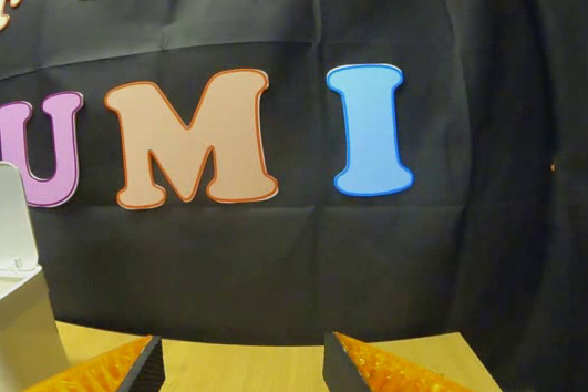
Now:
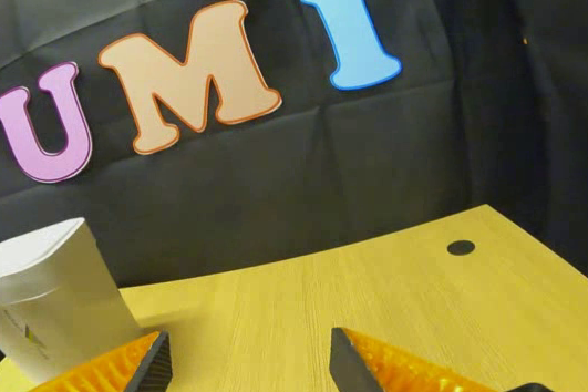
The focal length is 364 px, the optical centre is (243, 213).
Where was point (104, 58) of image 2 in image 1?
[111, 98]
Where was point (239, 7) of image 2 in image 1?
[261, 78]
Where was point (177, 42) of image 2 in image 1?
[187, 102]
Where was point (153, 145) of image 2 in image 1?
[136, 202]
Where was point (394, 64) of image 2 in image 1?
[406, 177]
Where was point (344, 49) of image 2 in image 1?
[358, 149]
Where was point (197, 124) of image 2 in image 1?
[185, 193]
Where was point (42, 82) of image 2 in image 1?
[46, 104]
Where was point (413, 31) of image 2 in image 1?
[437, 142]
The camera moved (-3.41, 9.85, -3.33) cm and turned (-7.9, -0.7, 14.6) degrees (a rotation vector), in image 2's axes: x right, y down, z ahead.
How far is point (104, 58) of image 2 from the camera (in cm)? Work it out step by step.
Match in image 1: (111, 98)
Lens distortion: too large to triangulate
Depth ≈ 69.6 cm
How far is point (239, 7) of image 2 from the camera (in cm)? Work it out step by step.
Match in image 1: (261, 78)
Lens distortion: too large to triangulate
Depth ≈ 62.8 cm
